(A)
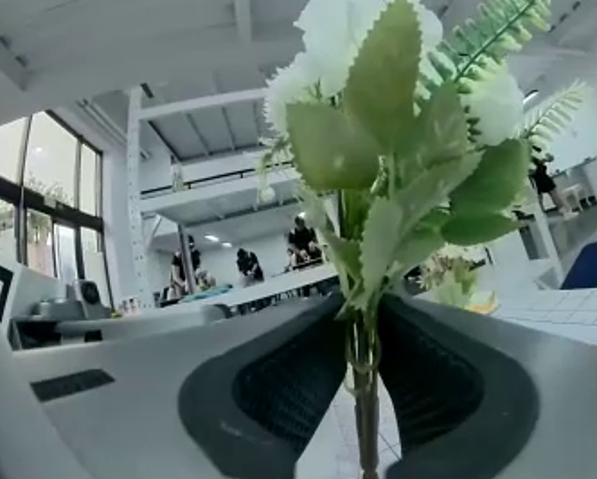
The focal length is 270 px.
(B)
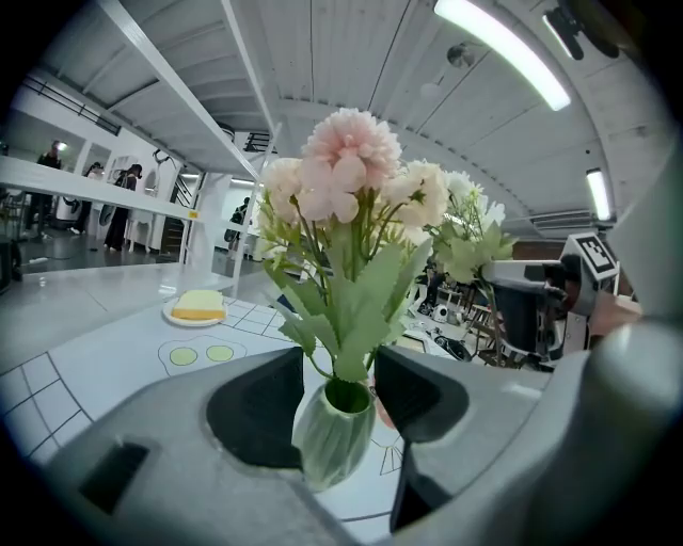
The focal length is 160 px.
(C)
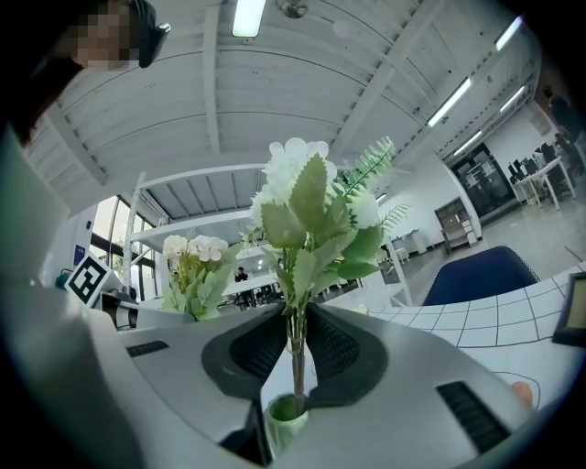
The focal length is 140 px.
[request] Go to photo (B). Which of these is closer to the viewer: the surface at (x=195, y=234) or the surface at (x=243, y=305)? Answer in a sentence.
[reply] The surface at (x=243, y=305) is nearer the lens.
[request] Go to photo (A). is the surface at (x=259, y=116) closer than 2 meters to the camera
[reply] yes
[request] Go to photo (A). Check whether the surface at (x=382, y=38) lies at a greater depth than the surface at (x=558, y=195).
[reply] no
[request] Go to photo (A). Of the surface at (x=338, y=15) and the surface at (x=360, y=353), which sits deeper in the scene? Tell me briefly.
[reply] The surface at (x=360, y=353), by depth.
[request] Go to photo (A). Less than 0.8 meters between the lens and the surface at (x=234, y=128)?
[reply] no
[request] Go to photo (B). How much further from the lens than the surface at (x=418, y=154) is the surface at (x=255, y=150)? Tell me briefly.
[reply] About 1.27 meters further away.
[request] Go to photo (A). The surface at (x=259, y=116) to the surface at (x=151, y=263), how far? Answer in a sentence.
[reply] I get 6.58 meters.
